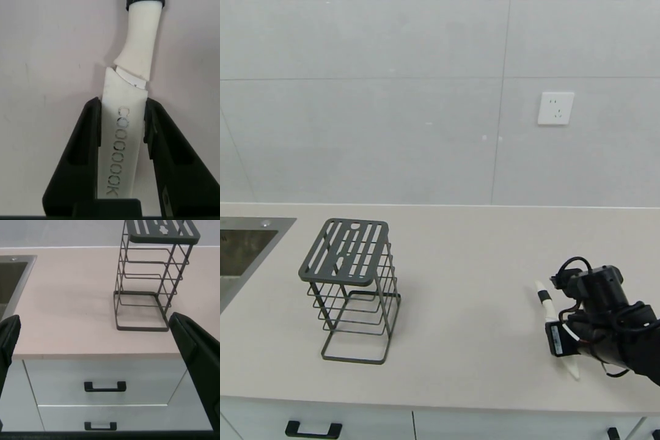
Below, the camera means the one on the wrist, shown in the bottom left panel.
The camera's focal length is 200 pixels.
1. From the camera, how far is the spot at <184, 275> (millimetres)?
Estimated at 687 millimetres.
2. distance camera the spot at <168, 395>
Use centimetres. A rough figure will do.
Somewhere near 56 centimetres.
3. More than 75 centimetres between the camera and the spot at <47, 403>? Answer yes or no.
No.
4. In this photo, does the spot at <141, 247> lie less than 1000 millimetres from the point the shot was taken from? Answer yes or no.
Yes.
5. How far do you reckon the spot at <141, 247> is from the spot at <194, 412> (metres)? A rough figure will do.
Somewhere around 0.62 metres.
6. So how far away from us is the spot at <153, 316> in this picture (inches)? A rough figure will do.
The spot at <153, 316> sits about 19 inches away.
